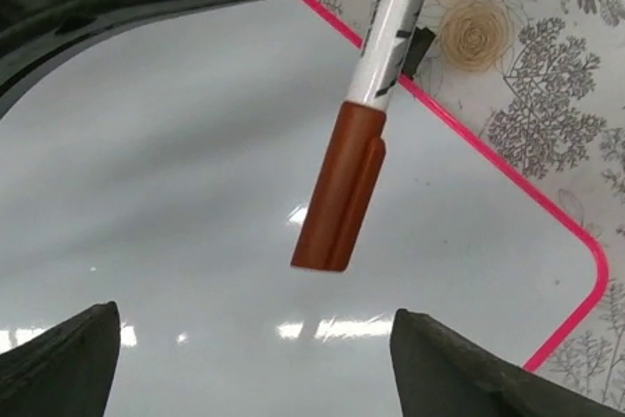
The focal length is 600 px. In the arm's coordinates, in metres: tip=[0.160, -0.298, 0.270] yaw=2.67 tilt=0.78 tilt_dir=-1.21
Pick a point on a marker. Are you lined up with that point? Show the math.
Marker: pixel (353, 160)
Spot straight below the gripper: (520, 150)
Offset right in the picture ≈ 0.019 m (as if seen from straight overhead; perspective puts the point's pixel left of the landing spot)
Offset up in the picture ≈ 0.042 m
Picture right, in the arm's axes = (cos(yaw), sin(yaw)) = (cos(2.67), sin(2.67)) = (-0.891, 0.454)
Picture up, in the arm's axes = (-sin(yaw), cos(yaw)) = (-0.454, -0.891)
Move = offset right × picture right + offset up × picture up = 0.019 × (-0.891, 0.454) + 0.042 × (-0.454, -0.891) = (-0.036, -0.029) m
Goal = tip + move = (0.160, -0.298) + (-0.036, -0.029) = (0.124, -0.327) m
Length of the move = √((-0.036)² + (-0.029)²) = 0.046 m
Lined up (within 0.02 m)? 0.046 ≥ 0.02, so no
